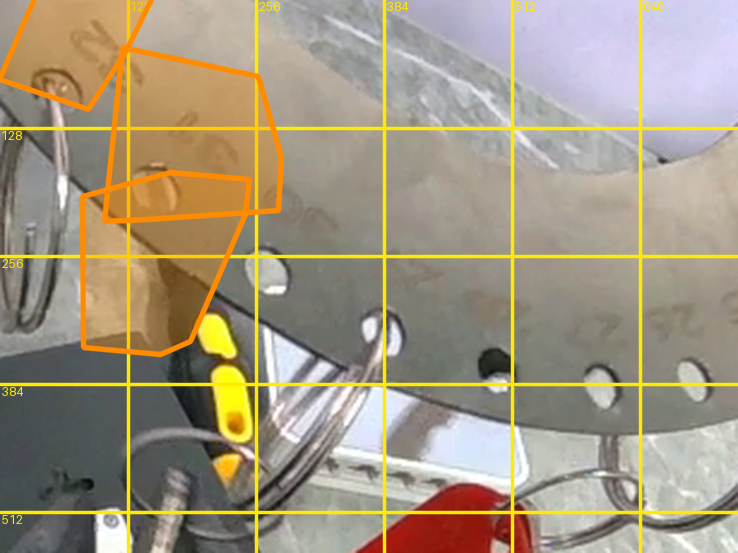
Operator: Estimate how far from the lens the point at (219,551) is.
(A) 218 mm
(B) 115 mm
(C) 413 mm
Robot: (B)
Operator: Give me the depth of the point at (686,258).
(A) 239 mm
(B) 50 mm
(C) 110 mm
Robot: (C)
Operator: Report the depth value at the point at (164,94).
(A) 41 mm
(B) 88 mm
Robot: (B)
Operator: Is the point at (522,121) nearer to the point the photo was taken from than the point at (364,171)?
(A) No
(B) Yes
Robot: (A)
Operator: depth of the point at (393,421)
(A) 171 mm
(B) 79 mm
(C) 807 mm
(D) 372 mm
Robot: (D)
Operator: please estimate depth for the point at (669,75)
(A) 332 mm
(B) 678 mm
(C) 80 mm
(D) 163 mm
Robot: (B)
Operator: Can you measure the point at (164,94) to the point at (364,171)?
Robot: 19 mm
